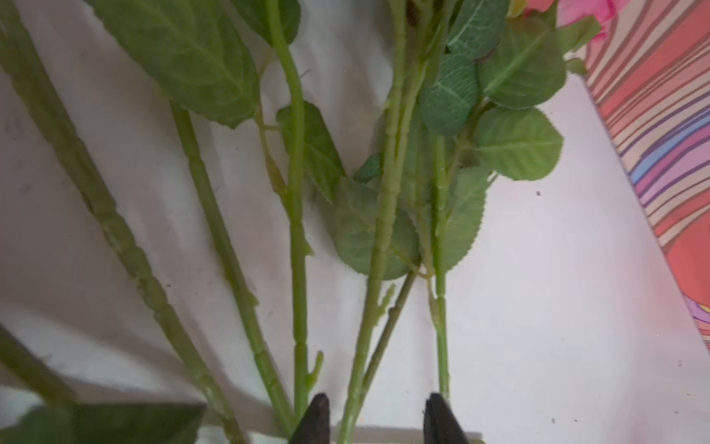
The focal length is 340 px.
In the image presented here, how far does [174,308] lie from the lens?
0.372ft

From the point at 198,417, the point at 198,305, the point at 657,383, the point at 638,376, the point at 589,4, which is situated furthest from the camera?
the point at 657,383

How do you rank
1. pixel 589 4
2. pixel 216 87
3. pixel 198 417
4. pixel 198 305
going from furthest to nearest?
pixel 589 4 → pixel 198 305 → pixel 216 87 → pixel 198 417

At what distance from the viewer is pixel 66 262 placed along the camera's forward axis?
0.100 meters

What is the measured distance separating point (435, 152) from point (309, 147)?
53mm

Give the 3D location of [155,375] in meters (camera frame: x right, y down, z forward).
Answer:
(-0.063, 0.045, 0.111)

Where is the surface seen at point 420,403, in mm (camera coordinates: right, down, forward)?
(34, 87, 170)

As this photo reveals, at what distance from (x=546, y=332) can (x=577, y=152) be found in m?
0.132

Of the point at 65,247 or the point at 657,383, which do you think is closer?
the point at 65,247

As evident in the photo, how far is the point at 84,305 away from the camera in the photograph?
10.2 centimetres

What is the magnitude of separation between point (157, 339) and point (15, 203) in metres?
0.050

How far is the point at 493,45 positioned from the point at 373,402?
157 millimetres

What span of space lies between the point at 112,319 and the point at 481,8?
0.162 meters

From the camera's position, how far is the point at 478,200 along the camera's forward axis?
154mm

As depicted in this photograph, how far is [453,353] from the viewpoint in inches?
7.20

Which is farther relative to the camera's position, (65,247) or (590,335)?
(590,335)

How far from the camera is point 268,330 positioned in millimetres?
130

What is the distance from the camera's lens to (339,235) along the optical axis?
135 millimetres

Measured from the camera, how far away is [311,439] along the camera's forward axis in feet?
0.254

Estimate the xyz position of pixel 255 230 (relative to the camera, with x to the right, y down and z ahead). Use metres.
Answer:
(-0.036, 0.003, 0.127)

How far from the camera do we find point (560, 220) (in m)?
0.242

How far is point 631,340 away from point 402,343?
29.9 cm

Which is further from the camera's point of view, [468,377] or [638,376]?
[638,376]
